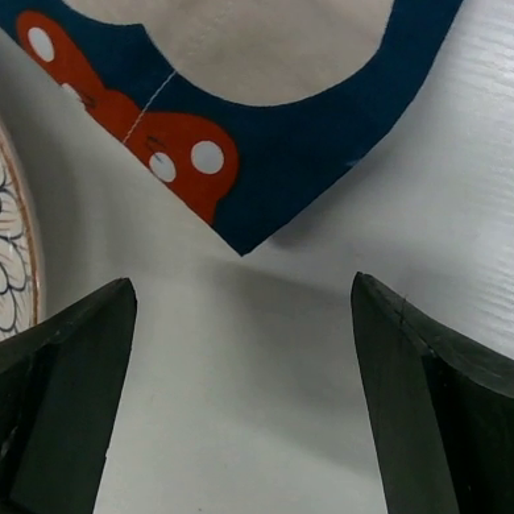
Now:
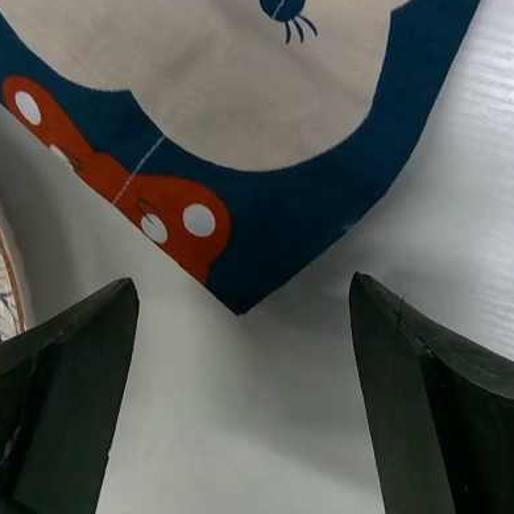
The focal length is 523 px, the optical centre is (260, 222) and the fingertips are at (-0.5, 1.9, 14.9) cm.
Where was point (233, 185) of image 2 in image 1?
[242, 120]
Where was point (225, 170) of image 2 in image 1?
[234, 105]
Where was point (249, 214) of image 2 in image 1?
[257, 149]
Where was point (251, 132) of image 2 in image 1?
[260, 66]
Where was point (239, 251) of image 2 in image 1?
[246, 187]
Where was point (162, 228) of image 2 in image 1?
[171, 166]
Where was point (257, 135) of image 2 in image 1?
[267, 69]
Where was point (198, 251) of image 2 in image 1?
[205, 189]
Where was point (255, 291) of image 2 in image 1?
[260, 229]
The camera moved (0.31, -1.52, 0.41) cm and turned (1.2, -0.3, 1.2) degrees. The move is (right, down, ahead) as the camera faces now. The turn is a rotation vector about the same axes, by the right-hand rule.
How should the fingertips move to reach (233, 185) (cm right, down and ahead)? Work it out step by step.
Match in image 1: (242, 120)
Lens distortion: small
Corrected for the turn = (242, 120) rotated by (-1.2, 0.3, -1.2) degrees = (243, 132)
Disparity in y = 132 − 185 = -53 px
Pixels from centre = 132 − 222 = -90 px
Depth = (focal length × move down − pixels from centre × move ahead) / disparity = (523 × (-1.52) − (-90) × 0.41) / (-53) = (-794.96 − (-36.9)) / (-53) = -758.06 / (-53) = 14.3 cm
Right of the camera = (x − centre x) × depth / focal length = (233 − 260) × 14.3 / 523 = -0.7 cm
Down from the camera = (y − centre y) × depth / focal length = (185 − 222) × 14.3 / 523 = -1.0 cm
Offset = (right, down, depth) − fingertips = (-0.7, -1.0, 14.3) − (-0.5, 1.9, 14.9) = (-0.2, -2.9, -0.6) cm
If I closed now, would that point be between the fingertips? no
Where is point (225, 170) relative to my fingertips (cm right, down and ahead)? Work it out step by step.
Match in image 1: (234, 105)
Lens distortion: small
Corrected for the turn = (234, 105) rotated by (-1.2, 0.3, -1.2) degrees = (235, 117)
Disparity in y = 117 − 170 = -53 px
Pixels from centre = 117 − 222 = -105 px
Depth = (focal length × move down − pixels from centre × move ahead) / disparity = (523 × (-1.52) − (-105) × 0.41) / (-53) = (-794.96 − (-43.05)) / (-53) = -751.91 / (-53) = 14.2 cm
Right of the camera = (x − centre x) × depth / focal length = (225 − 260) × 14.2 / 523 = -1.0 cm
Down from the camera = (y − centre y) × depth / focal length = (170 − 222) × 14.2 / 523 = -1.4 cm
Offset = (right, down, depth) − fingertips = (-1.0, -1.4, 14.2) − (-0.5, 1.9, 14.9) = (-0.5, -3.3, -0.7) cm
If I closed now, would that point be between the fingertips? no
